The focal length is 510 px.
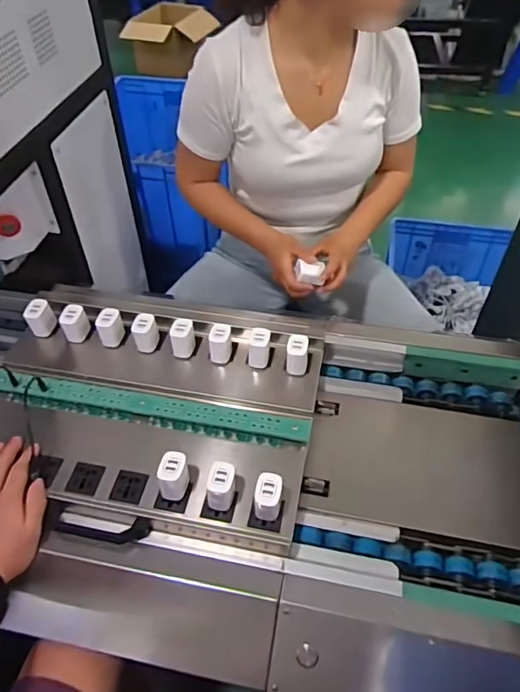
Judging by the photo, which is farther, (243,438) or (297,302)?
(297,302)

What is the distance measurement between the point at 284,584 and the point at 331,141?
68.6 cm

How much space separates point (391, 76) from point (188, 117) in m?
0.347

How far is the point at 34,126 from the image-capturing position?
821mm

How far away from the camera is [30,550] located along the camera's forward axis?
610 mm

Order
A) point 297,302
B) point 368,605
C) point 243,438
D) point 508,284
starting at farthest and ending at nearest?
point 297,302
point 508,284
point 243,438
point 368,605

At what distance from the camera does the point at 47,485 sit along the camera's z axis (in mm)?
667

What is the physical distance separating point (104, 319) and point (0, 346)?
22.1 centimetres

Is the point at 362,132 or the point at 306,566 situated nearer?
the point at 306,566

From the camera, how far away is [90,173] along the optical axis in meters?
0.999

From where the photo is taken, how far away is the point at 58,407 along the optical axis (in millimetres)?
764

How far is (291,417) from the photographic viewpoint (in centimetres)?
73.3

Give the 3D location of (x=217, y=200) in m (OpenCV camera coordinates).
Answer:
(-0.076, -0.261, 0.923)

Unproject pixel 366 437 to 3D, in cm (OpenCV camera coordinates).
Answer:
(16.4, 14.1, 79.5)

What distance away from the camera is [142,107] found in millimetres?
1583

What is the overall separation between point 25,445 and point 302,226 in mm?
657

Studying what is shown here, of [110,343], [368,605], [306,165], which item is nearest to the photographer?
[368,605]

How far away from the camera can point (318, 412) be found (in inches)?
30.78

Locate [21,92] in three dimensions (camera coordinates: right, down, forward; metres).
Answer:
(-0.361, -0.383, 0.777)

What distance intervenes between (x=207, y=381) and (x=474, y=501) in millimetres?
462

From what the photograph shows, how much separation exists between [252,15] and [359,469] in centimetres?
70.0

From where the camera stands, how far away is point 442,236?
1.702m
